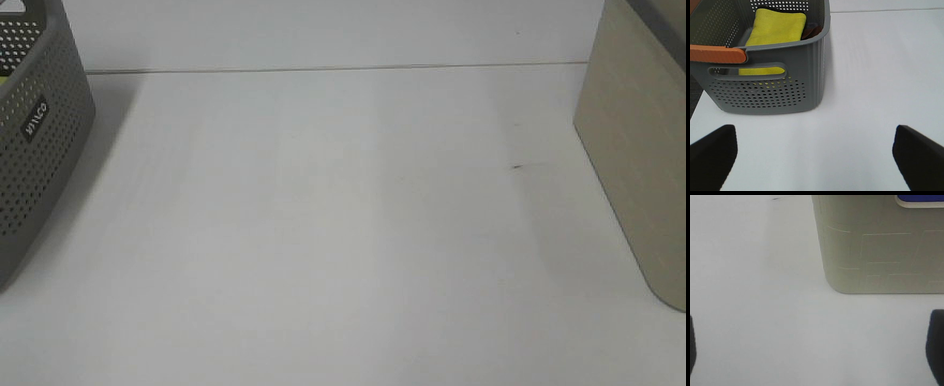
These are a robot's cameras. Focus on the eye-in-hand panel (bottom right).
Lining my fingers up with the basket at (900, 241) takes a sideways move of 0.10 m to the right.
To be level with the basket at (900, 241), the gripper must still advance 0.19 m.
